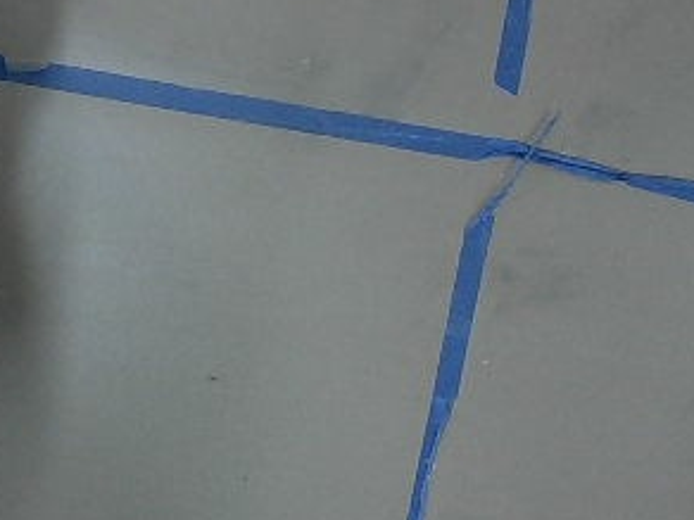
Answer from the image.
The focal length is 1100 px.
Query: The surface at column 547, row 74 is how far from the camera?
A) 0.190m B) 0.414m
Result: B)
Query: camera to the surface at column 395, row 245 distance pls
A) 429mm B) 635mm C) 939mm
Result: A)
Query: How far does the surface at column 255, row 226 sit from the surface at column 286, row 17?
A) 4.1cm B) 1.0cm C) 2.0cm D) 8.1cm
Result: D)
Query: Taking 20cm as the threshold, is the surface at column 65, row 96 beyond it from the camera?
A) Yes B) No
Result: A)
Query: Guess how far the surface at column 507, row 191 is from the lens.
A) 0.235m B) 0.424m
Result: B)
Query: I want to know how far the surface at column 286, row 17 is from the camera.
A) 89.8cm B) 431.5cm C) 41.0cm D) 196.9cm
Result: C)
